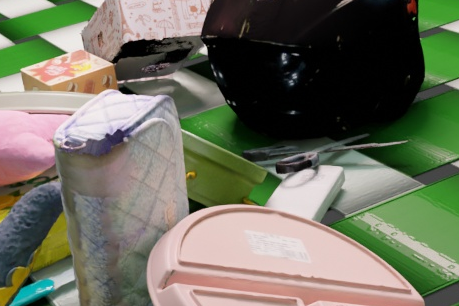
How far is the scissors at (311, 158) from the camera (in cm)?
97.9
